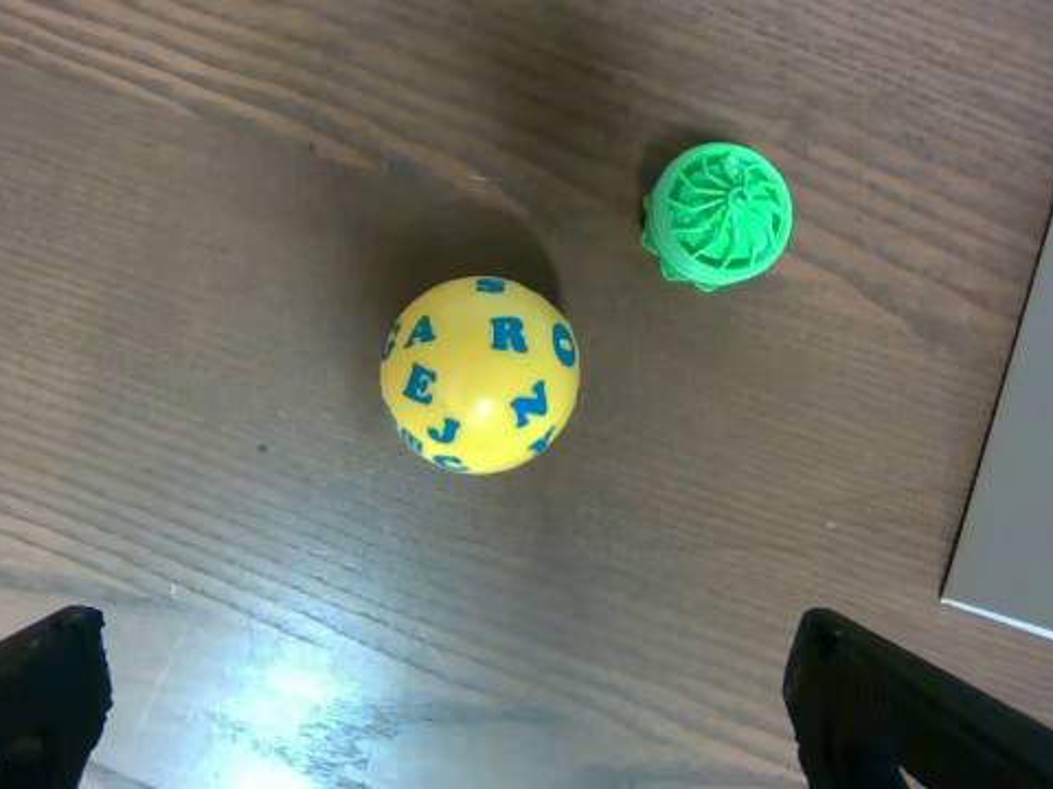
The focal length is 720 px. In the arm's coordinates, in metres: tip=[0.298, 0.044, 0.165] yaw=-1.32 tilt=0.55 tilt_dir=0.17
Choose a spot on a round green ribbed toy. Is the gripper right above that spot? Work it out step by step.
Round green ribbed toy: pixel (718, 231)
Spot straight below the gripper: (408, 525)
Offset right in the image ≈ 0.108 m
Offset up in the image ≈ 0.109 m
Image right, in the arm's axes = (cos(yaw), sin(yaw)) = (cos(-1.32), sin(-1.32)) = (0.248, -0.969)
Image up, in the arm's axes = (-sin(yaw), cos(yaw)) = (0.969, 0.248)
Move = offset right × image right + offset up × image up = 0.108 × (0.248, -0.969) + 0.109 × (0.969, 0.248) = (0.132, -0.078) m
Goal = tip + move = (0.298, 0.044) + (0.132, -0.078) = (0.430, -0.034) m
Length of the move = √(0.132² + (-0.078)²) = 0.153 m
Lined up (within 0.02 m)? 0.153 ≥ 0.02, so no
